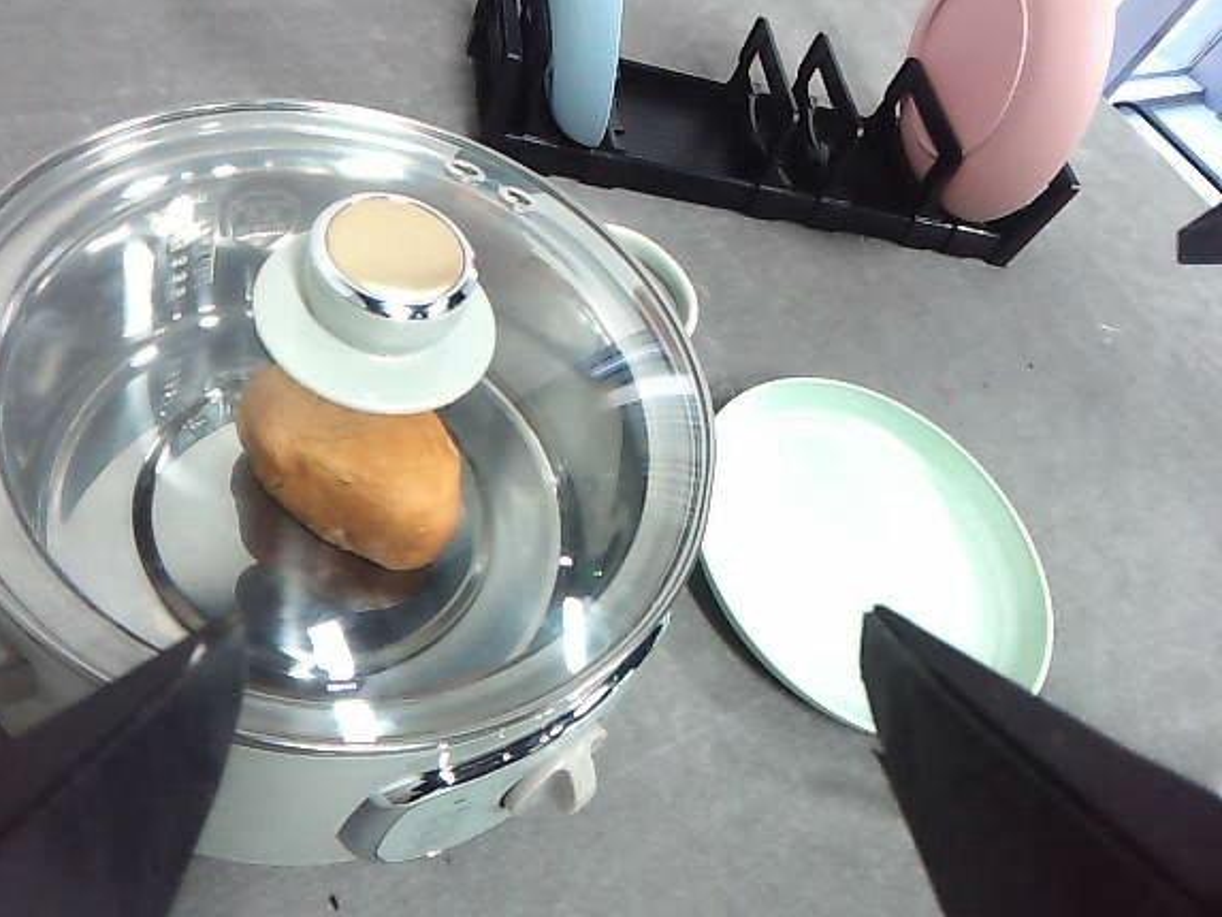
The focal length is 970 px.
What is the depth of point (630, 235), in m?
0.418
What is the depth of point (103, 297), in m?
0.339
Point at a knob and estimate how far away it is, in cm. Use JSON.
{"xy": [380, 288], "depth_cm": 26.0}
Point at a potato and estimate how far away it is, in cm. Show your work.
Position in the image: (352, 472)
Edge pixels: (242, 442), (461, 505)
Size in pixels = sqrt((461 - 242)^2 + (505 - 442)^2) = 228 px
True size: about 8.4 cm
Depth = focal length * true size / size in pixels = 970 * 8.4 / 228 = 35.7 cm
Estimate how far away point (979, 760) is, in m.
0.096
